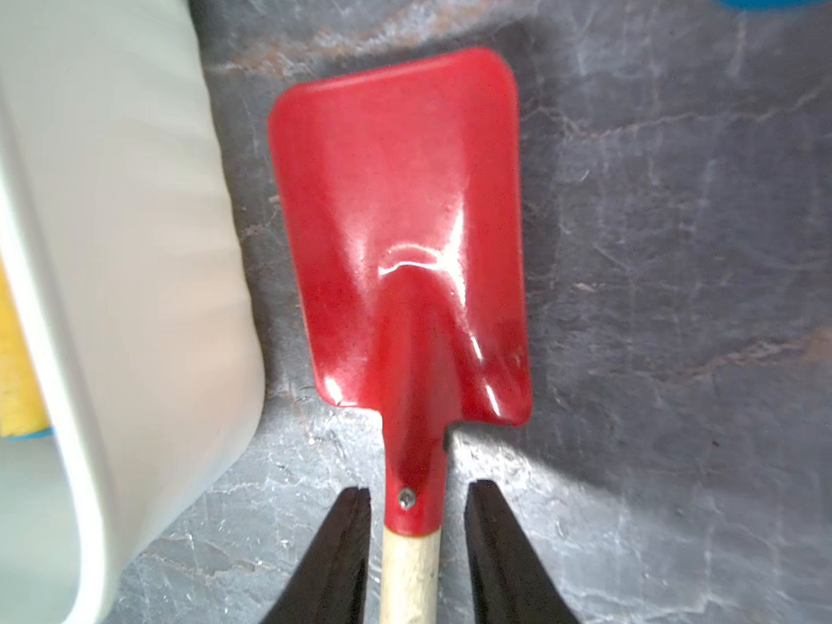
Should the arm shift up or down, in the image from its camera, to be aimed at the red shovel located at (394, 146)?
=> Up, in its own frame.
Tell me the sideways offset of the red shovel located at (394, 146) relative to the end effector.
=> Roughly 7 mm left.
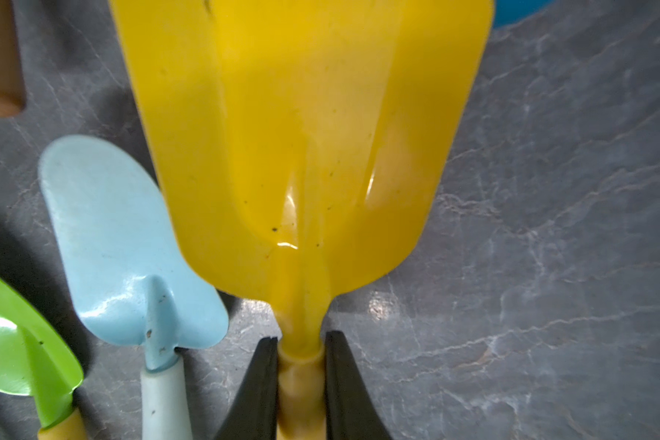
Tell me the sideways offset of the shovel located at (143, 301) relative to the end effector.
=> Roughly 74 mm left.
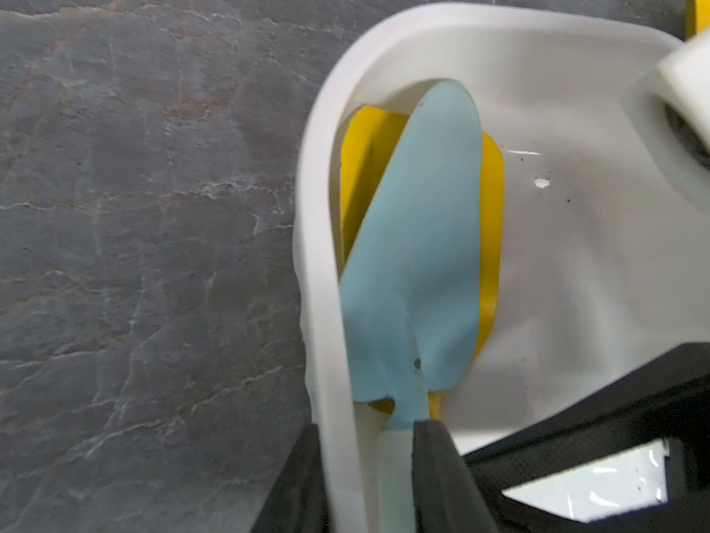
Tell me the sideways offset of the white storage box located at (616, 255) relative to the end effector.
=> Roughly 113 mm right.
